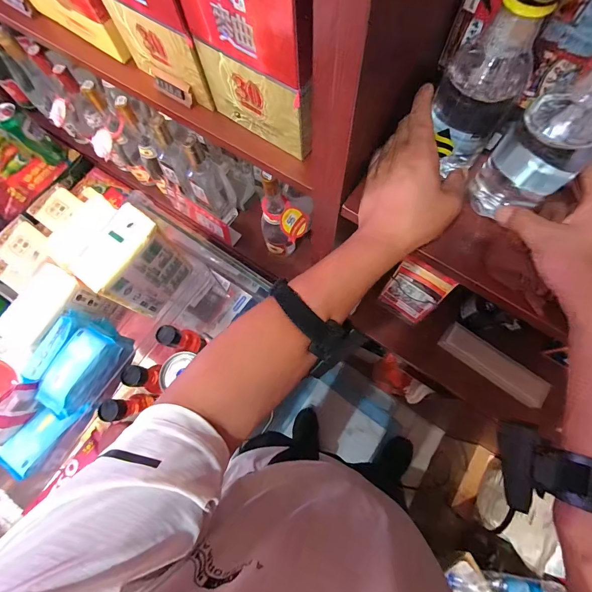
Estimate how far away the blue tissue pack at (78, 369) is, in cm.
37.7
